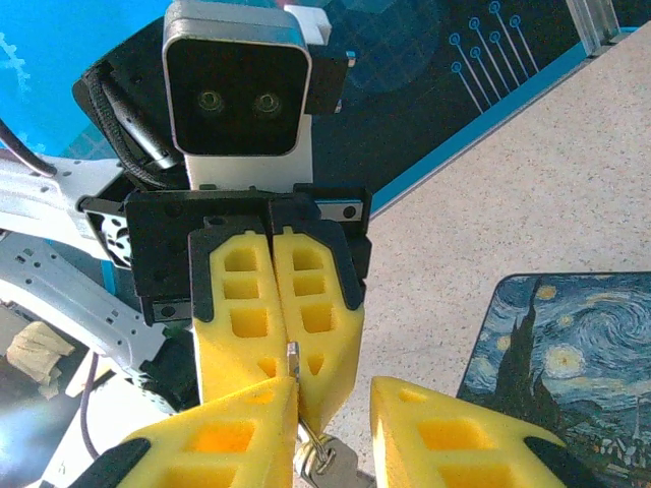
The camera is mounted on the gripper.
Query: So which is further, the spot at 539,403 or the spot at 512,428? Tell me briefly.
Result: The spot at 539,403, by depth.
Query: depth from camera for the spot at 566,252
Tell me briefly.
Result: Close to 15.1 inches.
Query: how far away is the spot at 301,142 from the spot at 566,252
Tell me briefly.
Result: It comes to 13.1 inches.
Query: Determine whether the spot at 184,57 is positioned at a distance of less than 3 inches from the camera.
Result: No
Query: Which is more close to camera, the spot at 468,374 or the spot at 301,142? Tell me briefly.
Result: The spot at 301,142, I think.
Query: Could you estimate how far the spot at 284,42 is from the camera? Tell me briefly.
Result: The spot at 284,42 sits about 4.6 inches away.
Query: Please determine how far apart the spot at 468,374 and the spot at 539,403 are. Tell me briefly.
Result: About 2.0 inches apart.
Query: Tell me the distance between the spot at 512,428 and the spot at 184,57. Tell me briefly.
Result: Best guess: 4.7 inches.
